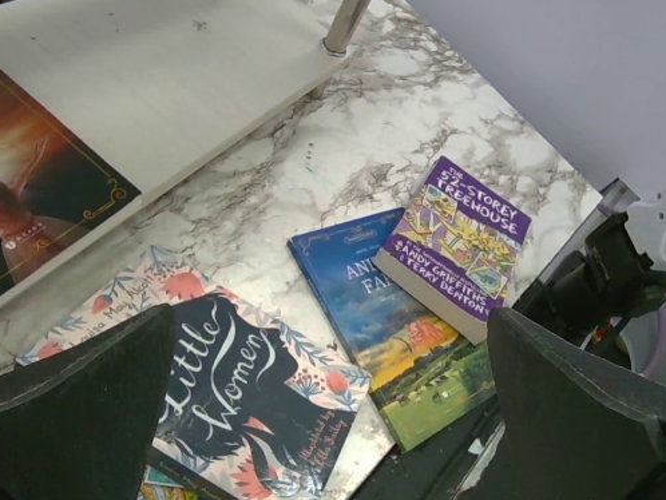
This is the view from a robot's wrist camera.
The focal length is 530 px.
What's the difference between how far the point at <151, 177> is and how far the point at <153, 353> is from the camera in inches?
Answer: 10.0 inches
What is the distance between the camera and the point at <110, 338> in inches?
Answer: 4.6 inches
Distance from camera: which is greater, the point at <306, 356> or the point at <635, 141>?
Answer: the point at <635, 141>
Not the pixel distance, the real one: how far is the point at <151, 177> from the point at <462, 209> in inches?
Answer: 12.9 inches
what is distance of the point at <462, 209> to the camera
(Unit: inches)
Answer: 22.4 inches
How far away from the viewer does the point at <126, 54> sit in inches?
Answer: 17.5 inches
